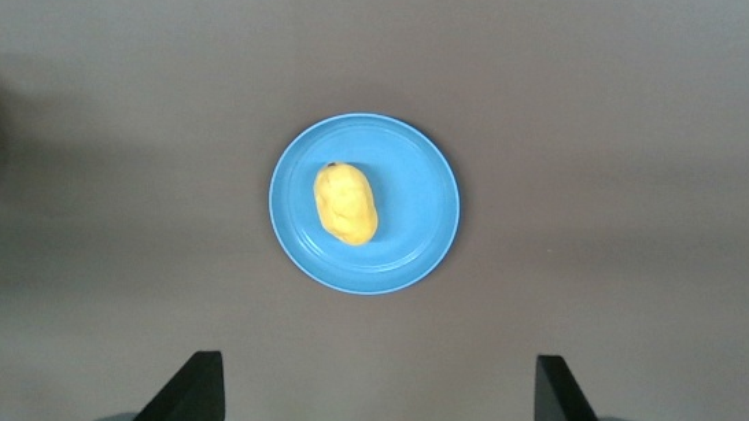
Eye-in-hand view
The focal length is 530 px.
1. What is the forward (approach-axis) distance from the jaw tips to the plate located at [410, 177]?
39.7 centimeters
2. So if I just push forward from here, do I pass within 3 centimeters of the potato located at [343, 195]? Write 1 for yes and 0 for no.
0
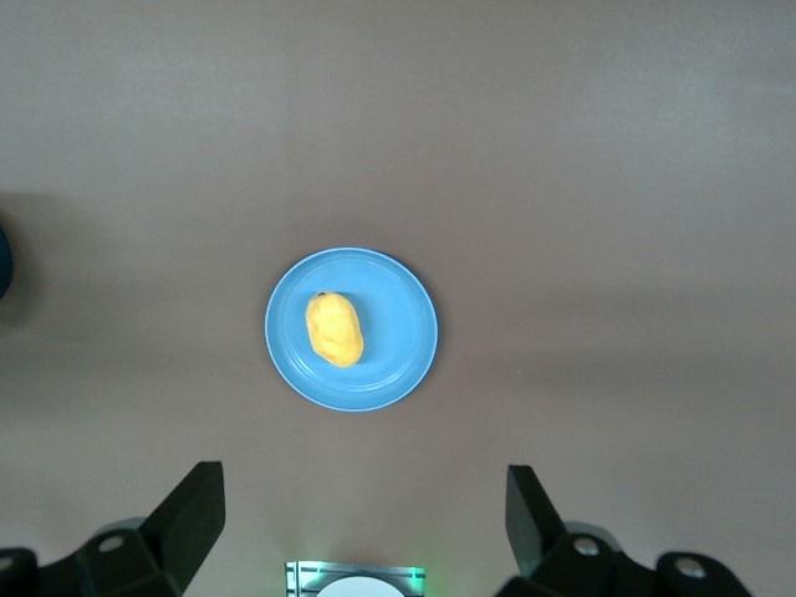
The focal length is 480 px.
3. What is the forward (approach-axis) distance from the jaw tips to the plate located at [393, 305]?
39.7 centimeters
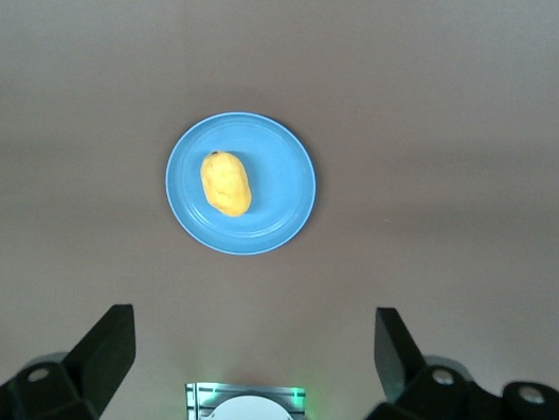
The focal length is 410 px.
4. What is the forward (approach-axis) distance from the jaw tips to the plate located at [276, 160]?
38.5 centimeters
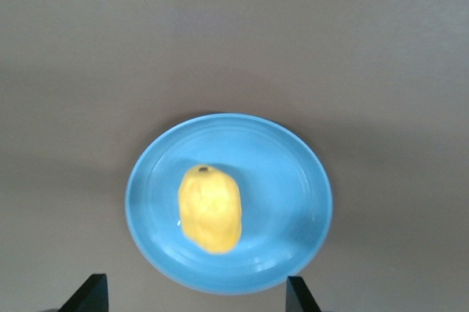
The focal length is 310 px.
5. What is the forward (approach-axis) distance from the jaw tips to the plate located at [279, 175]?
13.3 centimeters
